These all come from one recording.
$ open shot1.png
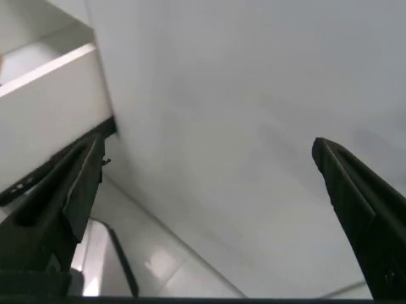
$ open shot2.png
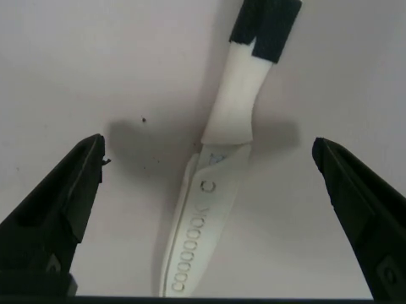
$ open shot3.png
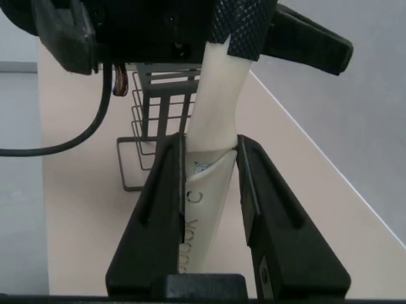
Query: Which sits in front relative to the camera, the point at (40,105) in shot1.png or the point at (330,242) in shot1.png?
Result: Between the point at (40,105) in shot1.png and the point at (330,242) in shot1.png, the one more in the foreground is the point at (330,242) in shot1.png.
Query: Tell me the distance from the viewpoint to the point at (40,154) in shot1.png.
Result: As far as I can tell, the point at (40,154) in shot1.png is 39.6 cm from the camera.
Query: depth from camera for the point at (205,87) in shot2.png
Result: As far as I can tell, the point at (205,87) in shot2.png is 15.1 cm from the camera.
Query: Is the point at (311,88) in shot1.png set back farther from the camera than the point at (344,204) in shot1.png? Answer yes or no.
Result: Yes.
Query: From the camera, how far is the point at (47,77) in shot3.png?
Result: The camera sees the point at (47,77) in shot3.png at a depth of 62.1 cm.
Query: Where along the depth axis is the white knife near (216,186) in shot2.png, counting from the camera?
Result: Looking through the camera, the white knife near (216,186) in shot2.png is about 15.7 cm away.
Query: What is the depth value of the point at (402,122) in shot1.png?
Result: The point at (402,122) in shot1.png is at a depth of 16.7 cm.
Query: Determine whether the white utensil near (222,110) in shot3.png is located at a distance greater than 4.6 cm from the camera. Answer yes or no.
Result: Yes.
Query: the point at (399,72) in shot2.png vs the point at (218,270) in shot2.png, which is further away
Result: When the point at (399,72) in shot2.png and the point at (218,270) in shot2.png are compared by camera distance, the farther is the point at (218,270) in shot2.png.
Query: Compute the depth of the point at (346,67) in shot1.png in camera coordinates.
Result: The point at (346,67) in shot1.png appears at a camera distance of 16.9 cm.
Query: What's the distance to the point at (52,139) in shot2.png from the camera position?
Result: The range from the camera to the point at (52,139) in shot2.png is 16.1 cm.
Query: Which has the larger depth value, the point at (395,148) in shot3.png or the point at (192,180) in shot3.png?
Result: Comparing how far the point at (395,148) in shot3.png and the point at (192,180) in shot3.png are from the camera, the farther is the point at (395,148) in shot3.png.
